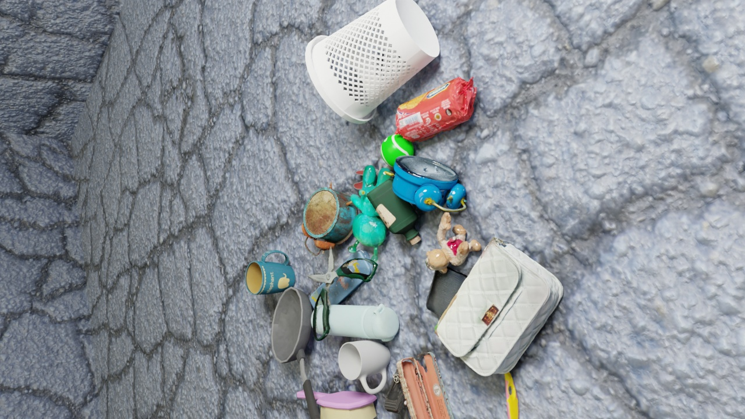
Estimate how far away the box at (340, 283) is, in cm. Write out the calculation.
Edges: (367, 252), (312, 307)
Actual span across the view ~ 17.2 cm
Span in pixels = sqrt((367 - 312)**2 + (307 - 252)**2) = 78 px
Focal length ~ 530 px
Depth = focal length * actual span / span in pixels = 530 * 17.2 / 78 = 116.9 cm
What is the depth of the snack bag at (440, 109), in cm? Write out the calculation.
Edges: (395, 131), (476, 92)
Actual span across the view ~ 16.5 cm
Span in pixels = sqrt((476 - 395)**2 + (131 - 92)**2) = 90 px
Depth = focal length * actual span / span in pixels = 530 * 16.5 / 90 = 97.2 cm
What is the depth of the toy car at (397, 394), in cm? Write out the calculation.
Edges: (397, 368), (411, 417)
Actual span across the view ~ 9.5 cm
Span in pixels = sqrt((411 - 397)**2 + (417 - 368)**2) = 51 px
Depth = focal length * actual span / span in pixels = 530 * 9.5 / 51 = 98.7 cm
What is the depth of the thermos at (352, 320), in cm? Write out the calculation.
Edges: (316, 322), (399, 322)
Actual span across the view ~ 17.1 cm
Span in pixels = 399 - 316 = 83 px
Depth = focal length * actual span / span in pixels = 530 * 17.1 / 83 = 109.2 cm
